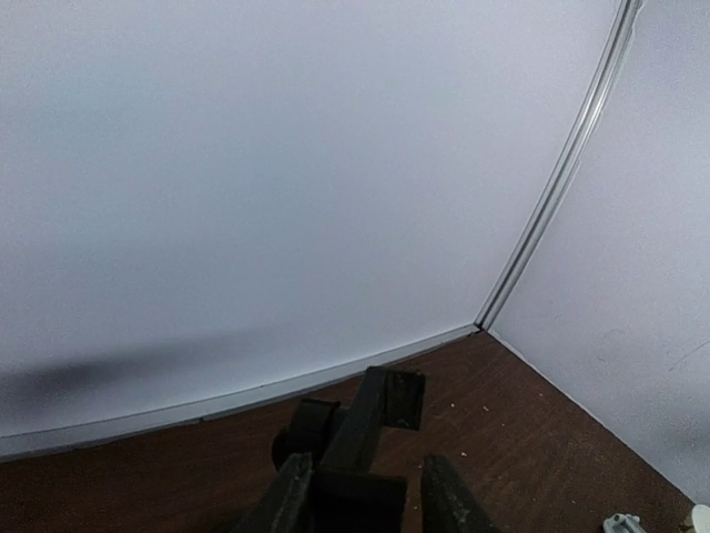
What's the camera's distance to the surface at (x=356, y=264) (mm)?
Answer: 406 mm
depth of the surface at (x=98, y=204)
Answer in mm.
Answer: 197 mm
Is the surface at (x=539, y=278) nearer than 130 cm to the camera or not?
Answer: Yes
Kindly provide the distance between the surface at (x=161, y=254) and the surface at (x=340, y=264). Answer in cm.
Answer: 18.8 cm
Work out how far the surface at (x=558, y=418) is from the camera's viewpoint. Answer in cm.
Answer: 53.3 cm
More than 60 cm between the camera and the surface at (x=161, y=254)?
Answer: No
